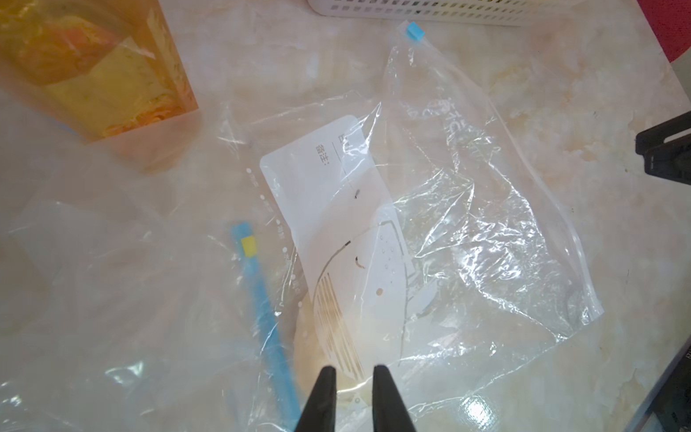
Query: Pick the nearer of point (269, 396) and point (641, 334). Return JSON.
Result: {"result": "point (269, 396)"}
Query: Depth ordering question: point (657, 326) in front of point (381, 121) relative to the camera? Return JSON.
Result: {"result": false}
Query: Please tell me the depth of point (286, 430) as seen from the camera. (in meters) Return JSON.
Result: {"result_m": 0.217}
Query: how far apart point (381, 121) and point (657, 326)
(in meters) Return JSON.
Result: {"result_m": 0.390}
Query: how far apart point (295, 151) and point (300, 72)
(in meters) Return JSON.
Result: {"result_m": 0.071}
